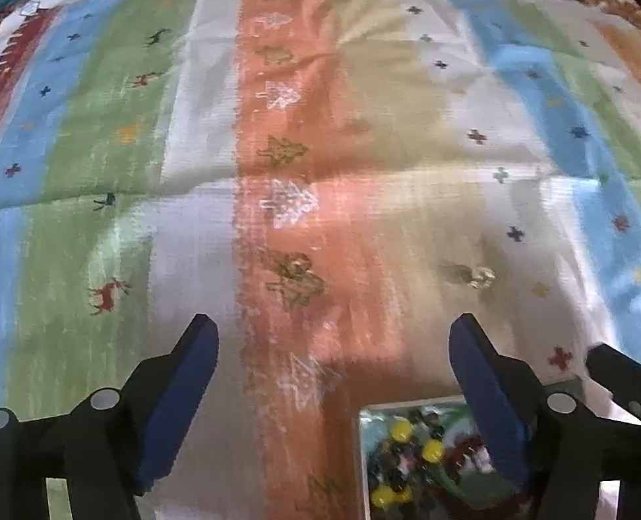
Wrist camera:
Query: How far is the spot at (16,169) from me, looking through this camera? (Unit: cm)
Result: 30.7 cm
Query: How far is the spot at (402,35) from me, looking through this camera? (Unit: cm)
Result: 43.4 cm
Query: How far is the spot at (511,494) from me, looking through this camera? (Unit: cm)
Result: 22.4 cm
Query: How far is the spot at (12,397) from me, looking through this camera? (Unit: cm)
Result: 22.0 cm
